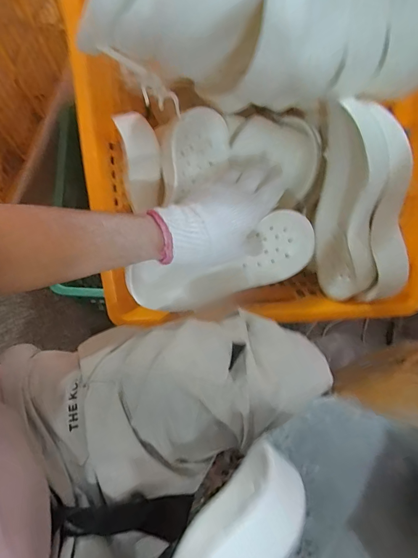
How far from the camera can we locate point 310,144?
0.537 metres

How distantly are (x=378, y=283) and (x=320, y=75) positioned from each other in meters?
0.288

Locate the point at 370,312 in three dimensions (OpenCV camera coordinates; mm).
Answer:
(242, 51, 504)

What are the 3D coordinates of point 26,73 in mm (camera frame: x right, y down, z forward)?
(-378, -426, 696)

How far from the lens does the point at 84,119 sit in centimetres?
44.8

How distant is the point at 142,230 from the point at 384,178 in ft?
0.989

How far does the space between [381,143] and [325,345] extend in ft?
2.468

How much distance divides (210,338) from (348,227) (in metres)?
0.247

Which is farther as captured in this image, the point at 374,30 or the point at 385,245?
the point at 385,245

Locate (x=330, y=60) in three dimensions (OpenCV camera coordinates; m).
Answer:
(0.137, -0.246, 0.379)

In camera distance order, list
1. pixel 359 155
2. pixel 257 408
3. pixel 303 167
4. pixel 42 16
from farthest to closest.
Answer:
pixel 42 16 > pixel 303 167 > pixel 359 155 > pixel 257 408

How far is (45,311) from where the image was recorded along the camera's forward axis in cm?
107.4

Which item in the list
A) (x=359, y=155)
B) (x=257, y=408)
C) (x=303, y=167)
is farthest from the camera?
(x=303, y=167)

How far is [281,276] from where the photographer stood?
1.670ft

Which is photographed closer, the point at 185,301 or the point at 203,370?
the point at 203,370

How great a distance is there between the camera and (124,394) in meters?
0.356

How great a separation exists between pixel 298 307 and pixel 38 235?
0.368 meters

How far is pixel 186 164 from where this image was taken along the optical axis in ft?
1.579

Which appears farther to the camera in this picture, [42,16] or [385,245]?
[42,16]

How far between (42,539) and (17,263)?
248 millimetres

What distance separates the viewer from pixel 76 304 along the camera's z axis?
3.586 feet

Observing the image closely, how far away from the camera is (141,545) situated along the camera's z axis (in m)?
0.406

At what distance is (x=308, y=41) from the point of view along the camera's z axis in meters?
0.359
